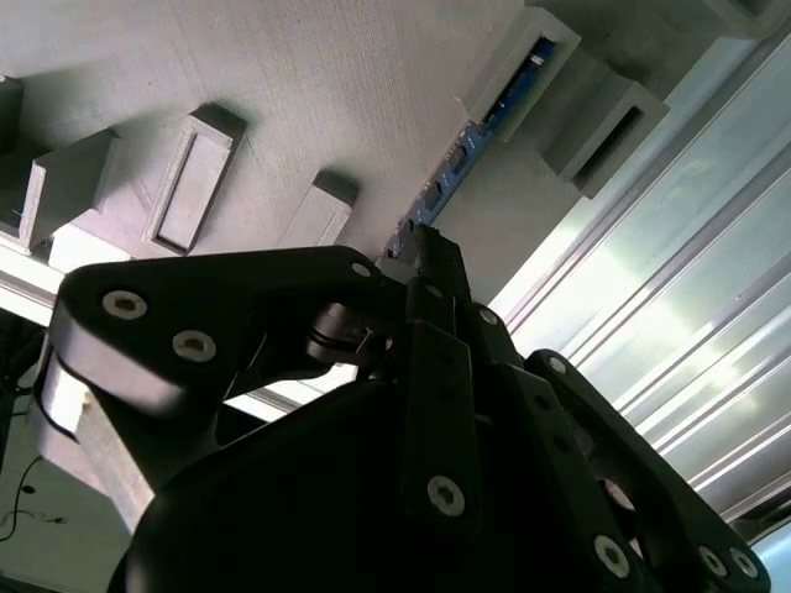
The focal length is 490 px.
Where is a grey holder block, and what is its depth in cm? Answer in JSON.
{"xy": [213, 132], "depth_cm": 16.6}
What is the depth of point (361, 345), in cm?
11.5
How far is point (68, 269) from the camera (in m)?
0.221
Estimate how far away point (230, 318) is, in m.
0.085
